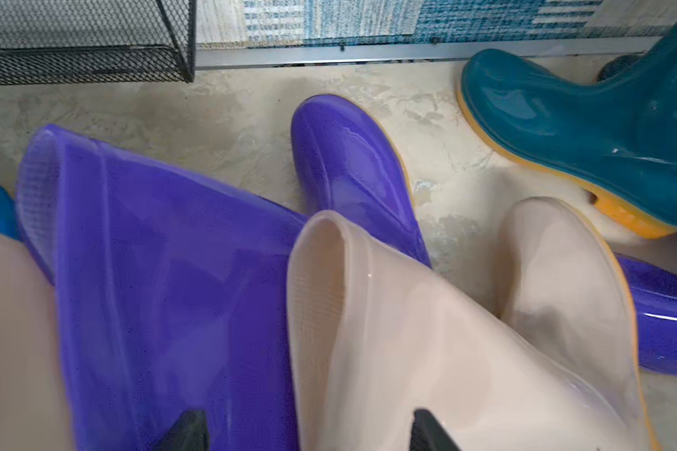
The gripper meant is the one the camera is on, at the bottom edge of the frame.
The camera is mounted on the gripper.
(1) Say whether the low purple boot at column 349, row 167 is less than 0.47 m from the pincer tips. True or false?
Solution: True.
